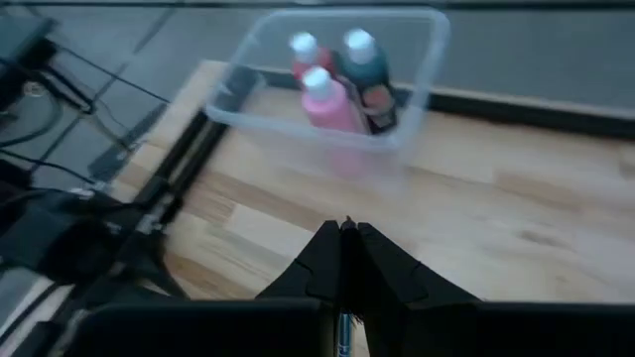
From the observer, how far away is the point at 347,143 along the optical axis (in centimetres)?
30.3

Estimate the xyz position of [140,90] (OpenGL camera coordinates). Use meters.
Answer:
(-1.271, 0.646, -2.280)

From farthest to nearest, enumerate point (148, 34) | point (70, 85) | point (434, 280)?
point (148, 34)
point (70, 85)
point (434, 280)

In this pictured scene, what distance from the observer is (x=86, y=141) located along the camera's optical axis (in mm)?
2249

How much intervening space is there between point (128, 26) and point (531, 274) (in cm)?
354.4

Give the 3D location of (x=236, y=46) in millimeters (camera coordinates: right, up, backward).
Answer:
(-564, 932, -2209)

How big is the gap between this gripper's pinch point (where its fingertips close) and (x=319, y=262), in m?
0.036

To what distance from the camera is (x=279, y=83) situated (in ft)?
1.898

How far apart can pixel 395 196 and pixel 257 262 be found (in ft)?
0.673

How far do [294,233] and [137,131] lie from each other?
6.286ft

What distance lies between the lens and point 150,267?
0.291 metres

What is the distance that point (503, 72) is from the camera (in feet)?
4.984

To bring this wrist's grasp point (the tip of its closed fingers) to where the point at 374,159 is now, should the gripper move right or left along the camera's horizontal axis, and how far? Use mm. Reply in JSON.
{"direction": "right", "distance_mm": 55}

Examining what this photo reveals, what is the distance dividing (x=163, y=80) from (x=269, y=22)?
216.5 centimetres

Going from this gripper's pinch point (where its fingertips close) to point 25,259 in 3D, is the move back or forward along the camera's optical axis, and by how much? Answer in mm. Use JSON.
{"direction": "forward", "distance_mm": 132}

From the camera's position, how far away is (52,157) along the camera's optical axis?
2284mm

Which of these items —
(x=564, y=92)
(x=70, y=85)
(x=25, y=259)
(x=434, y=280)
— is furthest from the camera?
(x=564, y=92)

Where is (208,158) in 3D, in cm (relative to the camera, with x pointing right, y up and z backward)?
(-19.2, 4.0, -56.3)

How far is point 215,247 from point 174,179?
0.525 ft

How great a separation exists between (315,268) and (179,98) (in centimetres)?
69.3

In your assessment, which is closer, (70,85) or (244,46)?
(244,46)

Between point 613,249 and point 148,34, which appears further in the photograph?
point 148,34

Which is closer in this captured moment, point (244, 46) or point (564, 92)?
point (244, 46)

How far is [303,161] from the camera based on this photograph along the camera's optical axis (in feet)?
1.553

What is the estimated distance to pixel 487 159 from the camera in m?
0.409

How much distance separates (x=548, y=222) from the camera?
353 millimetres

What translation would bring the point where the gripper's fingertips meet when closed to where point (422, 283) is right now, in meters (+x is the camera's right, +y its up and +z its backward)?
(0.010, -0.002, 0.044)
